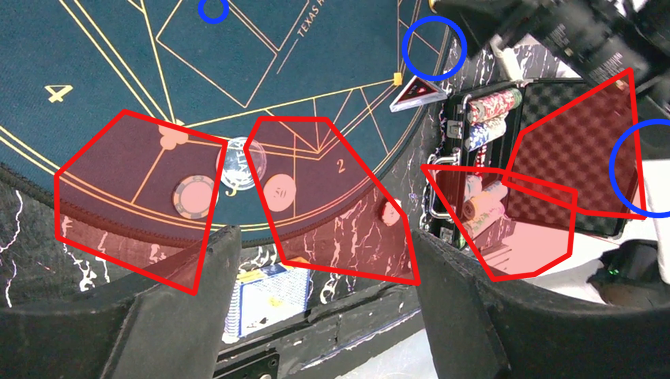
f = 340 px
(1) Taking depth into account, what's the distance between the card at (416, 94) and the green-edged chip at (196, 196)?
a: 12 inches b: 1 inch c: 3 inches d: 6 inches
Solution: a
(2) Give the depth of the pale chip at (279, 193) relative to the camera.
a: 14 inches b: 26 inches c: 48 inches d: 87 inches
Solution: a
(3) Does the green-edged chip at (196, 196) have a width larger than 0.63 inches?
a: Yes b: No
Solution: a
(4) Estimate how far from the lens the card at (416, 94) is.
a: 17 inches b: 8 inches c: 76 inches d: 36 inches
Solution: a
